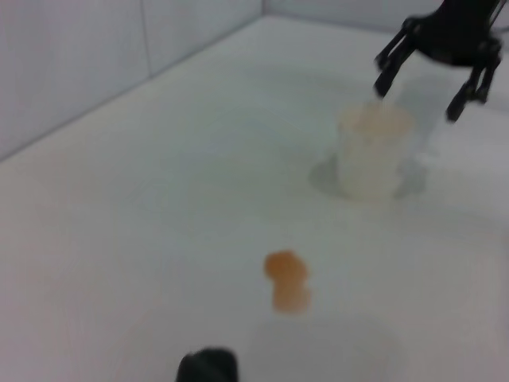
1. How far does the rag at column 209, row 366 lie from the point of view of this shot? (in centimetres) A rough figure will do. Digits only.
29
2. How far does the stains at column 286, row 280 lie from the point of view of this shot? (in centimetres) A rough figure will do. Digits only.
39
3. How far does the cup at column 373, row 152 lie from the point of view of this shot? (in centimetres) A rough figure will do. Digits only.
43
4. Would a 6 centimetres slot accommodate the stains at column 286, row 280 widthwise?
yes
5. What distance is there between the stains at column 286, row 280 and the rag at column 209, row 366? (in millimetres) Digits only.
118
